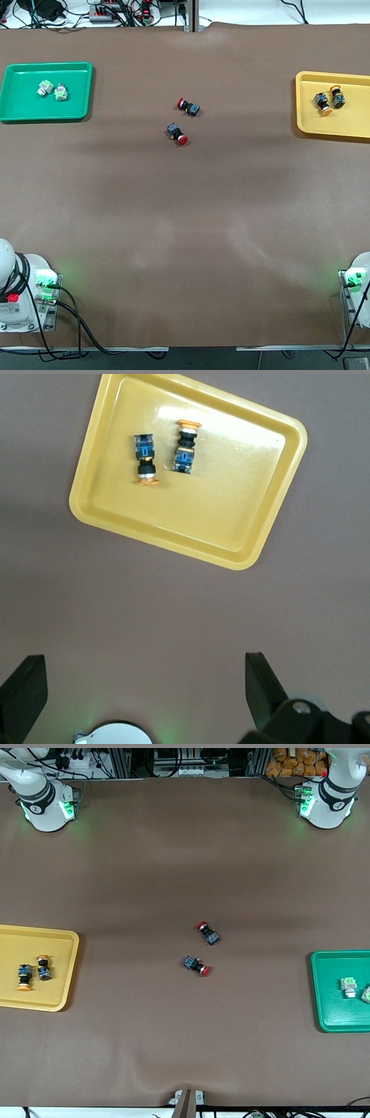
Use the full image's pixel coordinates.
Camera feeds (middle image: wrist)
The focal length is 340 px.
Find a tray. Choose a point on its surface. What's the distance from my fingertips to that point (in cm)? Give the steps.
Where the fingertips would meet: pixel (146, 658), depth ~ 16.4 cm
Tray: pixel (219, 516), depth ~ 58.8 cm
Ahead = object depth - fingertip depth = 58.8 - 16.4 = 42.4 cm
Right of the fingertips ~ 9.9 cm
Down from the fingertips ~ -9.2 cm
Distance = sqrt(ahead**2 + right**2 + down**2) = sqrt(42.4**2 + 9.9**2 + (-9.2)**2) = 44.5 cm
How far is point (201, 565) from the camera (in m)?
0.609
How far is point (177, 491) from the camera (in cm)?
57.4
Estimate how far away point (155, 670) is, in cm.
66.5
